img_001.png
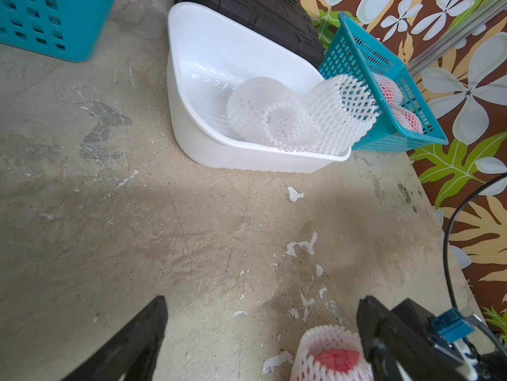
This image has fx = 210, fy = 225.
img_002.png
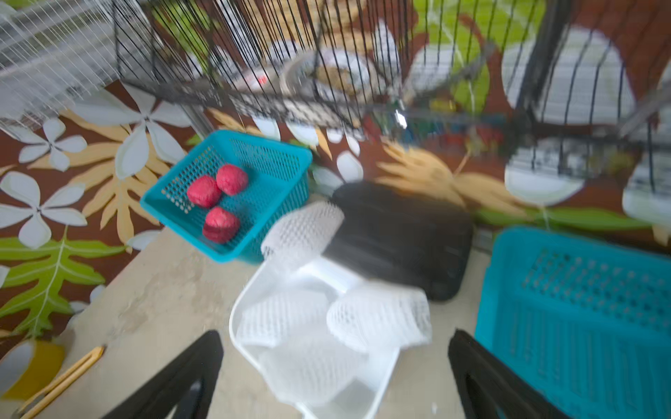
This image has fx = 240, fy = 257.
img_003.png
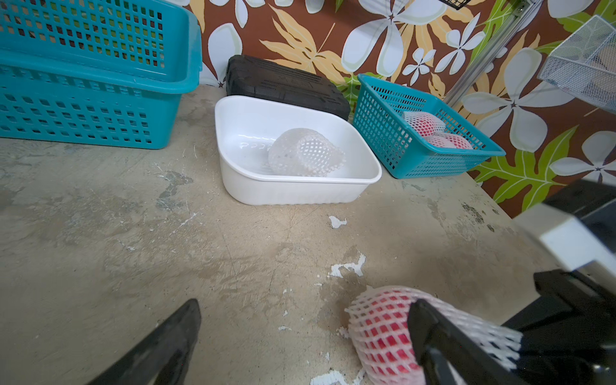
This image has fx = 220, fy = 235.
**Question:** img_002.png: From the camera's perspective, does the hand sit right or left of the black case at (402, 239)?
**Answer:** left

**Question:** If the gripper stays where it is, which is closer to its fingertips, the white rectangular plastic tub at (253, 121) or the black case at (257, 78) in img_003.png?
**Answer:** the white rectangular plastic tub

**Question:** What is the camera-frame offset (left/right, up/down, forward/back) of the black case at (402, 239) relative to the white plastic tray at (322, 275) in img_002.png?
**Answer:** 12.5cm right, 6.6cm up and 5.4cm back

